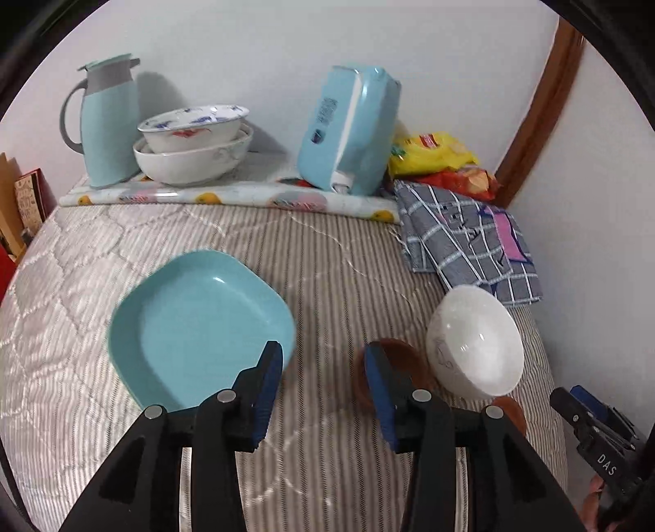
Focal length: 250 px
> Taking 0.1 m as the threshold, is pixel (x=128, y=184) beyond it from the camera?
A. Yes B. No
A
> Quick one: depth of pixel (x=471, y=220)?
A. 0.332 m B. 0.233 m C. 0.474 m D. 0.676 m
A
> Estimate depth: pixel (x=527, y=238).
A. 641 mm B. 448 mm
B
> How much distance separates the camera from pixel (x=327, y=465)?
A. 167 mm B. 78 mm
A
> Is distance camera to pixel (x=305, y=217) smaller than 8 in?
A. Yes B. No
B
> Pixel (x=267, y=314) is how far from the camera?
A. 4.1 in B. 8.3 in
B
